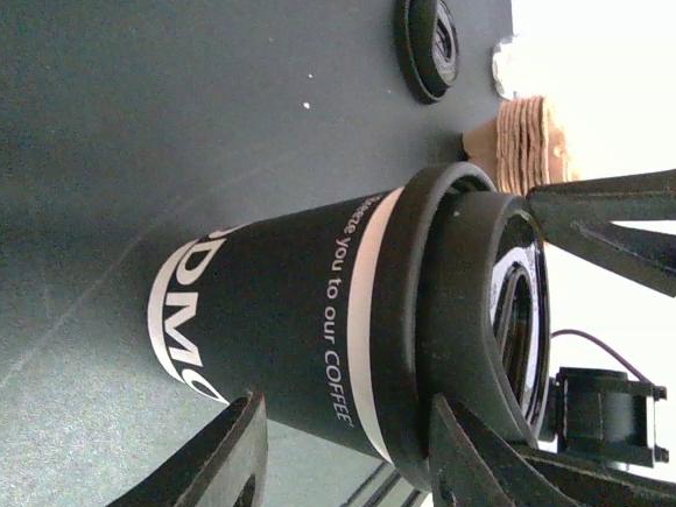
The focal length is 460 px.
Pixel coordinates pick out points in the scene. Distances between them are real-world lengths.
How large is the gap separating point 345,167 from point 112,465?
0.189 metres

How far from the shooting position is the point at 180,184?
0.575 feet

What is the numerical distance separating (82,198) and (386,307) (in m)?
0.108

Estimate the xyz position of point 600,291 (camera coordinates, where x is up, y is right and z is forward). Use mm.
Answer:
(-59, 399, 680)

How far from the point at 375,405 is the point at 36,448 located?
104 millimetres

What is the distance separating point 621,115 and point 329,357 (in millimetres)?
693

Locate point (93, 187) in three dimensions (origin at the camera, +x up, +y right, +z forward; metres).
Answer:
(0.021, -0.079, 0.148)

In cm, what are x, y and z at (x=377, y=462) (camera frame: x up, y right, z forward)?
(-13.4, 2.5, 28.9)

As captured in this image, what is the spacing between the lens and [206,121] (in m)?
0.187

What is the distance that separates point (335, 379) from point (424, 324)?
0.025 m

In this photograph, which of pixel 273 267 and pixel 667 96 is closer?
pixel 273 267

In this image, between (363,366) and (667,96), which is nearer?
(363,366)

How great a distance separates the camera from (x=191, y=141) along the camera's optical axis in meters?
0.180

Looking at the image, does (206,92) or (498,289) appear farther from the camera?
(206,92)

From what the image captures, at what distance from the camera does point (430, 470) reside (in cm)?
9.1

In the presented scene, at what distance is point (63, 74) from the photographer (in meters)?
0.142

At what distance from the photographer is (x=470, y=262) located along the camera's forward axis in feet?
0.307

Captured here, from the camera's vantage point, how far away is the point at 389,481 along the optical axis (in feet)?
0.984

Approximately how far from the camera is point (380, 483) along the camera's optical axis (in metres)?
0.290

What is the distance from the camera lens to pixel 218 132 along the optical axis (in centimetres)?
19.2

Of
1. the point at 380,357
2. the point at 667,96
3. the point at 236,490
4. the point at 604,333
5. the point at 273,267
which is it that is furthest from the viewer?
the point at 604,333

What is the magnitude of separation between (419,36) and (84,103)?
25.7 cm

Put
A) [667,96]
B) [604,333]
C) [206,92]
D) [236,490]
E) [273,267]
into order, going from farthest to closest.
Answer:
[604,333]
[667,96]
[206,92]
[273,267]
[236,490]
